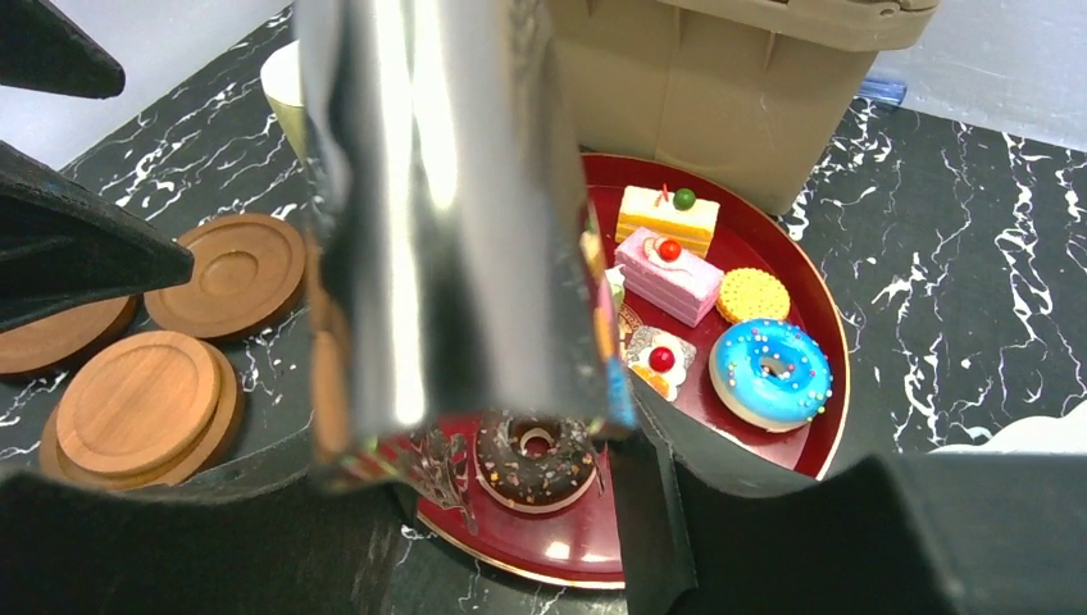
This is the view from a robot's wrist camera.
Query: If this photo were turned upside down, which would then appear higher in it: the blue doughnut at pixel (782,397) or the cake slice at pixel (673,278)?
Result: the blue doughnut
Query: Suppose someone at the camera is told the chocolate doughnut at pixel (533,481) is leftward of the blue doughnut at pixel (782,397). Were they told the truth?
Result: yes
